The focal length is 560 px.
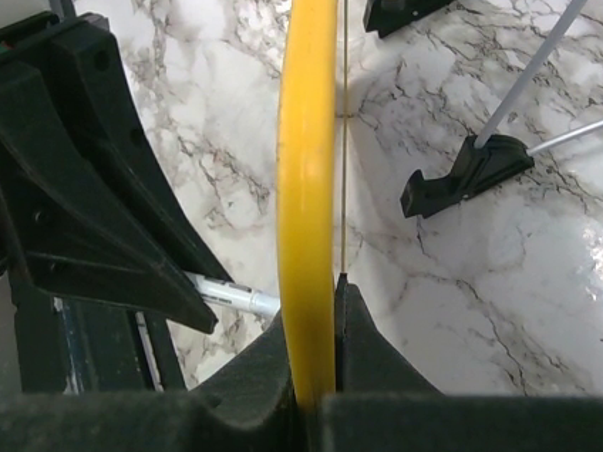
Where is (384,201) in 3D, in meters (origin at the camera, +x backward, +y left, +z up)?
(-0.345, -0.052, 0.015)

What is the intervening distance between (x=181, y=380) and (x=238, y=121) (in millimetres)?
199

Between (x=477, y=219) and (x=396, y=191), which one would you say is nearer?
(x=477, y=219)

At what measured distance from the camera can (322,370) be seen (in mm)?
79

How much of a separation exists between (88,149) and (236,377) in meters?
0.17

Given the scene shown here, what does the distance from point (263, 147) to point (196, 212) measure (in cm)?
7.4

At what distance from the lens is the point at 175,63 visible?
519 millimetres

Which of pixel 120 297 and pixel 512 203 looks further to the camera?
pixel 512 203

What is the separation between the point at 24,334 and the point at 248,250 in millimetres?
247

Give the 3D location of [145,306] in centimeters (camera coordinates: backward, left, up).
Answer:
(-24.3, 6.5, -3.4)

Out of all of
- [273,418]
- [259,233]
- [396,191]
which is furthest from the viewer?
[259,233]

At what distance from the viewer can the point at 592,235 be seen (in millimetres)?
268

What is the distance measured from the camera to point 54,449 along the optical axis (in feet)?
0.11

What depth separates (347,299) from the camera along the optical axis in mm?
130

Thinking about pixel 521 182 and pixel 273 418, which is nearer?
pixel 273 418

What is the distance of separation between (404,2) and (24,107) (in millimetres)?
258

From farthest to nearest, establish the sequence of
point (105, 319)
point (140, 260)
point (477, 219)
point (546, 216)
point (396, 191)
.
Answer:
point (105, 319), point (396, 191), point (477, 219), point (546, 216), point (140, 260)

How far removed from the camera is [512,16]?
0.33 m

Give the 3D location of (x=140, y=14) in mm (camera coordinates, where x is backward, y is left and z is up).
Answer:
(-583, 164, 216)

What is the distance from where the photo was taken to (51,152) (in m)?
0.20

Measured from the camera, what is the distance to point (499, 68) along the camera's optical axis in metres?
0.33

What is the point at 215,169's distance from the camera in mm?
443

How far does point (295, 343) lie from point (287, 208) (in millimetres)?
20
